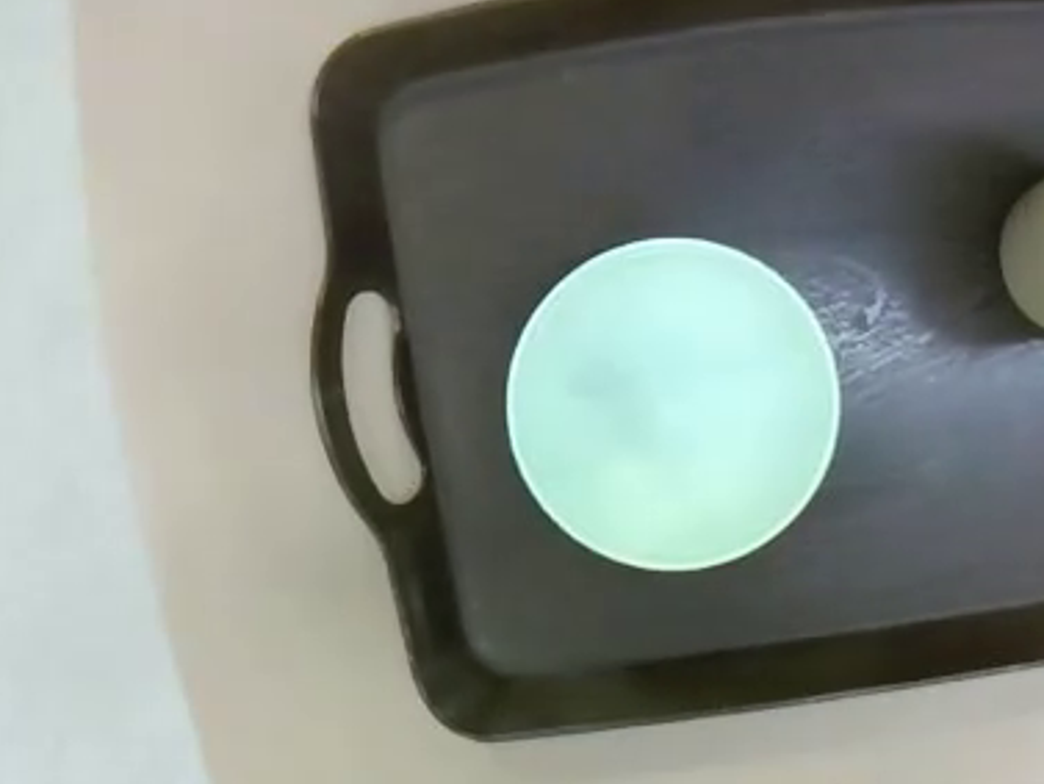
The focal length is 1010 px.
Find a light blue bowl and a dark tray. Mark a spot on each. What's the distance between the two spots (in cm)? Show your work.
Light blue bowl: pixel (677, 378), depth: about 37.6 cm
Dark tray: pixel (1039, 497), depth: about 39.3 cm
Difference across the image: about 15.8 cm
Depth difference = 39.3 - 37.6 = 1.7 cm
Total distance = sqrt(difference across the image^2 + depth difference^2) = sqrt(15.8^2 + 1.7^2) = 15.9 cm
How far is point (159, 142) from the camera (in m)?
0.389
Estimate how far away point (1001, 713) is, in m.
0.417
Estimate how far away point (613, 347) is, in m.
0.366
